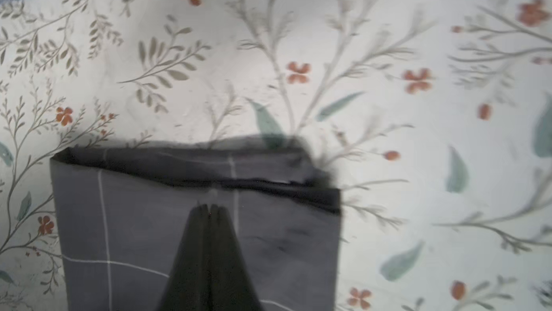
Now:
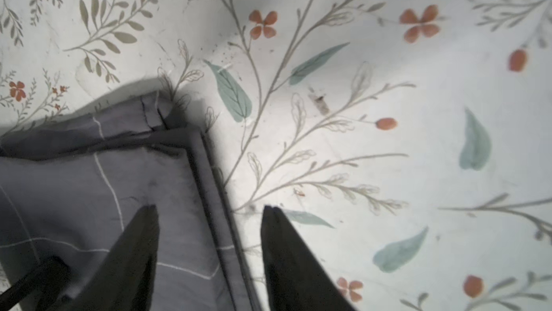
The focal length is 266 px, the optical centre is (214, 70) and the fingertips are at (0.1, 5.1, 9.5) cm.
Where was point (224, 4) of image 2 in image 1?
[267, 55]
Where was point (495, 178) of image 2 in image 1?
[472, 200]
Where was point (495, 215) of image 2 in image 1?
[472, 230]
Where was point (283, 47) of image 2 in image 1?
[313, 92]
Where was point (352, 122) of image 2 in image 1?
[365, 153]
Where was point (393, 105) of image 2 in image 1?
[397, 141]
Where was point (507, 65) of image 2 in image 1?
[477, 114]
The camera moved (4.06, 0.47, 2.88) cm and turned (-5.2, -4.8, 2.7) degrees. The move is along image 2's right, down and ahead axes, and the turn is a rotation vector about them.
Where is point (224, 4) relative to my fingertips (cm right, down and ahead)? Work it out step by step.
In image 1: (267, 55)
Lens distortion: small
Without the rotation = (267, 55) rotated by (5.2, 4.8, -2.7) degrees = (290, 27)
Shift in x = 290 − 224 = 66 px
Pixels from centre = 290 − 214 = 76 px
Depth = (focal length × move right − pixels from centre × move ahead) ÷ shift = (266 × 4.06 − 76 × 2.88) ÷ 66 = (1079.96 − 218.88) ÷ 66 = 861.08 ÷ 66 = 13.0 cm
Right of the camera ≈ 0.5 cm
Down from the camera ≈ -3.0 cm
Offset = (right, down, depth) − fingertips = (0.5, -3.0, 13.0) − (0.1, 5.1, 9.5) = (0.4, -8.1, 3.5) cm
Would the fingertips close on that exact spot? no
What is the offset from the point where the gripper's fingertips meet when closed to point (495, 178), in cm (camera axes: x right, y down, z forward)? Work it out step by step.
In image 1: (472, 200)
Lens distortion: small
Without the rotation = (472, 200) rotated by (5.2, 4.8, -2.7) degrees = (513, 168)
Shift in x = 513 − 495 = 18 px
Pixels from centre = 513 − 214 = 299 px
Depth = (focal length × move right − pixels from centre × move ahead) ÷ shift = (266 × 4.06 − 299 × 2.88) ÷ 18 = (1079.96 − 861.12) ÷ 18 = 218.84 ÷ 18 = 12.2 cm
Right of the camera ≈ 12.9 cm
Down from the camera ≈ 4.6 cm
Offset = (right, down, depth) − fingertips = (12.9, 4.6, 12.2) − (0.1, 5.1, 9.5) = (12.8, -0.5, 2.7) cm
Would the fingertips close on that exact spot? no
